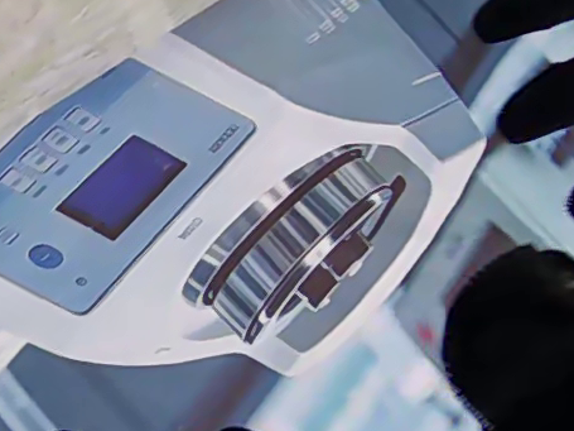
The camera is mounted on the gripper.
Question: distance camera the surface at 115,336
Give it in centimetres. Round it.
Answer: 60 centimetres

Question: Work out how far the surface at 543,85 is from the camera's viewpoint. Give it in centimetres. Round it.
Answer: 26 centimetres

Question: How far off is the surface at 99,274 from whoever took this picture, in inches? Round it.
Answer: 24 inches

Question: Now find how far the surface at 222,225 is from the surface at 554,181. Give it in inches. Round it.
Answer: 22 inches

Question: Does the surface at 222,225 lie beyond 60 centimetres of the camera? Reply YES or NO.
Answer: YES

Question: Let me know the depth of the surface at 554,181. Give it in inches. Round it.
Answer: 44 inches

